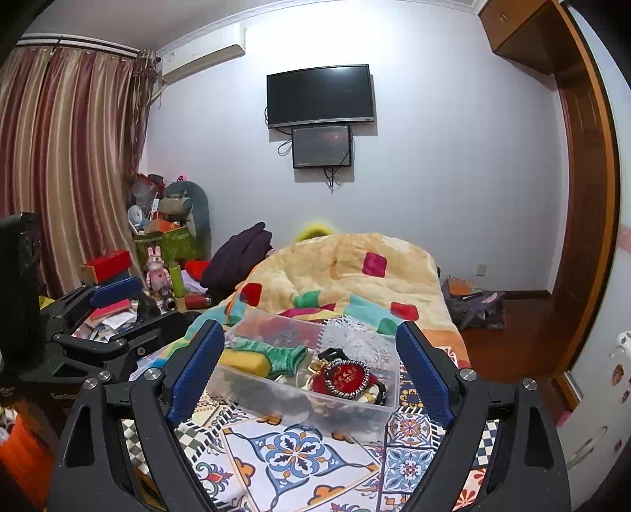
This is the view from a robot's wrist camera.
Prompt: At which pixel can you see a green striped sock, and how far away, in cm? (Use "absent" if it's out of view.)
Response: column 286, row 357, 30 centimeters

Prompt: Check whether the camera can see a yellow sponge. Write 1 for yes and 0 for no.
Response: 1

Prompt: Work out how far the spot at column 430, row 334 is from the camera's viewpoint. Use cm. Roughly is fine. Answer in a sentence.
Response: The range from the camera to the spot at column 430, row 334 is 54 centimeters.

